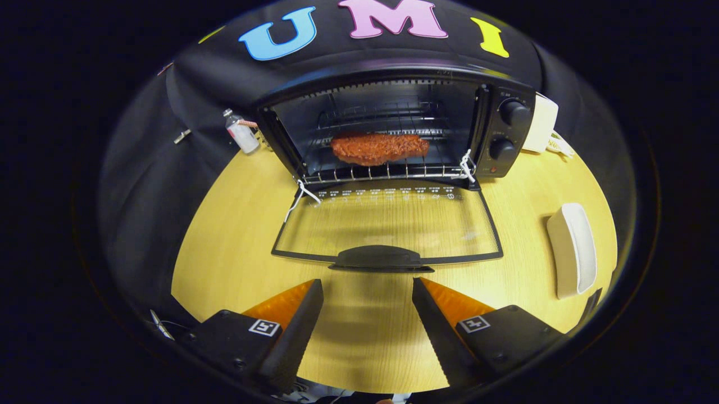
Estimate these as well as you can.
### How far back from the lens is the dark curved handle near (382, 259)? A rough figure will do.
21 centimeters

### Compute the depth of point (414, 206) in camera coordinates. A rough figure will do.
26 centimeters

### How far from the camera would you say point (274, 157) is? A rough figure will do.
42 centimeters

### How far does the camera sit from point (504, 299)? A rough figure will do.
15 centimeters

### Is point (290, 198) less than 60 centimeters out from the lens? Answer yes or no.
yes

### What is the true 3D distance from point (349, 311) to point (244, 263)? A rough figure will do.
22 centimeters

